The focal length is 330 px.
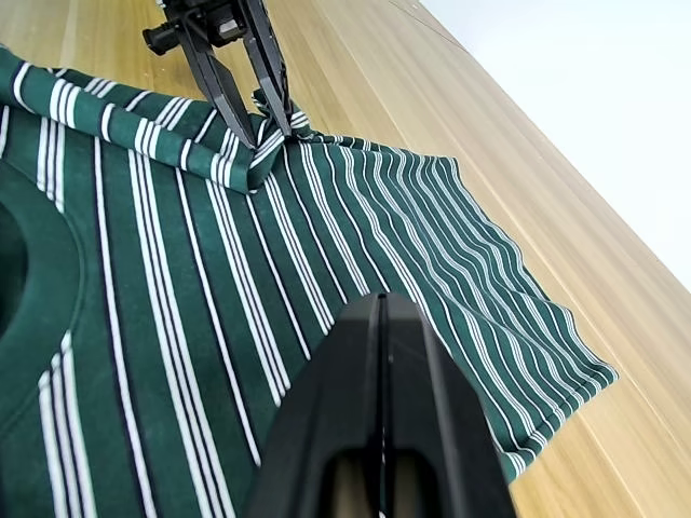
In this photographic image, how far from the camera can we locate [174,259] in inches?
6.53

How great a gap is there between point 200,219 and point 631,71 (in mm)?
817

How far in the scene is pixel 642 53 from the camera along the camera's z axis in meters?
0.585

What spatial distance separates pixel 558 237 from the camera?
1.543ft

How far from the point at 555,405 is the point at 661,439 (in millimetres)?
151

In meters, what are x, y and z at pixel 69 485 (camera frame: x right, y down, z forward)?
(-0.092, 0.068, 0.105)

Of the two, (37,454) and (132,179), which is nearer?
(37,454)

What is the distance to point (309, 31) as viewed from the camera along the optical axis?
1.433 ft

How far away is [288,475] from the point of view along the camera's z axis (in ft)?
0.181

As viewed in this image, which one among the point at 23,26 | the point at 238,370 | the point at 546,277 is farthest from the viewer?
the point at 546,277

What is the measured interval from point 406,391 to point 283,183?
0.206 metres

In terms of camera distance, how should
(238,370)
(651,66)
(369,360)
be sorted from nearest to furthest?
(369,360), (238,370), (651,66)

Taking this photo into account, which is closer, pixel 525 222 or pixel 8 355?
pixel 8 355

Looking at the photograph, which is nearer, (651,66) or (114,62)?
(114,62)

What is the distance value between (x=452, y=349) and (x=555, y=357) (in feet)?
0.406

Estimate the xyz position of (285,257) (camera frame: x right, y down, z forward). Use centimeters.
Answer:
(-4.2, -1.2, 20.2)

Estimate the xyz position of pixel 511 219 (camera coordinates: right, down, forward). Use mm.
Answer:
(202, -73, 420)

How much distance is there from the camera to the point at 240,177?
0.210 metres

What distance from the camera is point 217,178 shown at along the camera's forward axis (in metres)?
0.207

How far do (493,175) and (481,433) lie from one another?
49.7 centimetres

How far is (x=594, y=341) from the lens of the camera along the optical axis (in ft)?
1.130

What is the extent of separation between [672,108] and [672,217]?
7.58 inches

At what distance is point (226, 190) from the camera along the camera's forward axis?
0.211 metres
